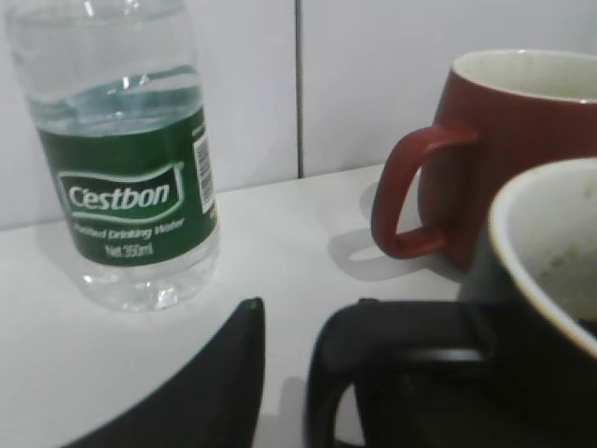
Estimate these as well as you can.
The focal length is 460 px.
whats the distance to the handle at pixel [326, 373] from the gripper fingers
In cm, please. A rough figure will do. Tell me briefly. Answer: Measured at the fingertips, my distance to the handle at pixel [326, 373] is 4 cm.
